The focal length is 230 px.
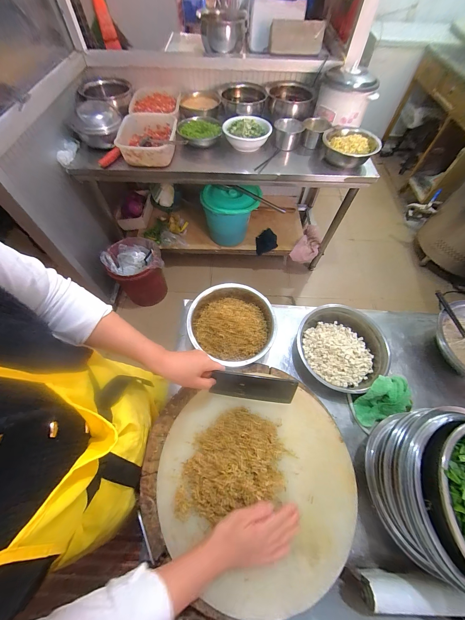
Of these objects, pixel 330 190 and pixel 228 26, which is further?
pixel 330 190

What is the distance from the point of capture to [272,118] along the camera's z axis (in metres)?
1.322

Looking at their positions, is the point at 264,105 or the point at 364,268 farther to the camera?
the point at 364,268

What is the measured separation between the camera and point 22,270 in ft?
0.951

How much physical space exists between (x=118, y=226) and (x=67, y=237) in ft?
1.223

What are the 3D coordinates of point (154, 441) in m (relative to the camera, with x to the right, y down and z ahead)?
(-0.164, 0.275, 0.487)

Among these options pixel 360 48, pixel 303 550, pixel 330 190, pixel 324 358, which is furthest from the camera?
pixel 330 190

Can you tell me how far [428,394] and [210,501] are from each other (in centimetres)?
61.8

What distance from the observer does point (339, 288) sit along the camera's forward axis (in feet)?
5.838

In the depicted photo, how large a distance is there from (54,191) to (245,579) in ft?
5.398

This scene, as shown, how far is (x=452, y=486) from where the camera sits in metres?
0.332

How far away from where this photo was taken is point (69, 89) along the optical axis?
114.2cm

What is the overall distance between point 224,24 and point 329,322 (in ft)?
5.084

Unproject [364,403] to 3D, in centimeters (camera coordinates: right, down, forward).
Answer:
(34.1, 24.1, 60.1)

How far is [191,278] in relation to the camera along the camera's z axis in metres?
1.958

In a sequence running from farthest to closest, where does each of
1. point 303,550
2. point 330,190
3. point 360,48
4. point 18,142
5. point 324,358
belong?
point 330,190, point 360,48, point 18,142, point 324,358, point 303,550

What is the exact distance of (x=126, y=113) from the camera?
1.207 meters

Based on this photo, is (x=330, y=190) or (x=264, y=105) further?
(x=330, y=190)

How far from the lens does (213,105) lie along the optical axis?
4.466 ft

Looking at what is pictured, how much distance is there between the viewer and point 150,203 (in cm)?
175.5

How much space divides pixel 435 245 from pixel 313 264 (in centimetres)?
105.2

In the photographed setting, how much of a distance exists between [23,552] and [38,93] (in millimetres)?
1632

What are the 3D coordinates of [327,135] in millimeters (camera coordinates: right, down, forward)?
(512, -939, 1251)
